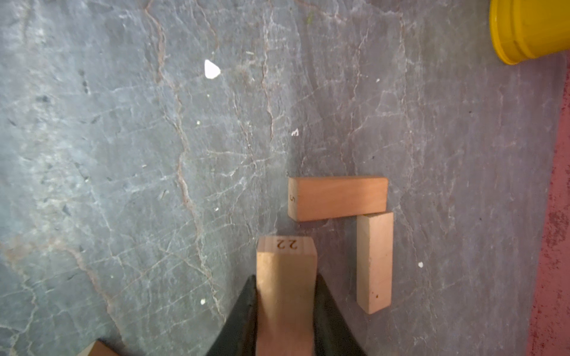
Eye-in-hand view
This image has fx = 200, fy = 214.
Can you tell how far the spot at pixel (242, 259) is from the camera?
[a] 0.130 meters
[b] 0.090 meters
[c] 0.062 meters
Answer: a
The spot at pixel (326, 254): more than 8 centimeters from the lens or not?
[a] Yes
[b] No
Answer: a
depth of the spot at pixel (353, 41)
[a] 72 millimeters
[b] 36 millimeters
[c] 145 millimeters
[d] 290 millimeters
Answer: c
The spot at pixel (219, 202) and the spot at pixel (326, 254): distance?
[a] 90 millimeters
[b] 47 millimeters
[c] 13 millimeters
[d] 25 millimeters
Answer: a
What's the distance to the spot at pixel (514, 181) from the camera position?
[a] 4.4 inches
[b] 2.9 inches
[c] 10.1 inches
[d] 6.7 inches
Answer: c
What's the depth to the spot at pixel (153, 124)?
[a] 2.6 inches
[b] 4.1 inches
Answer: b
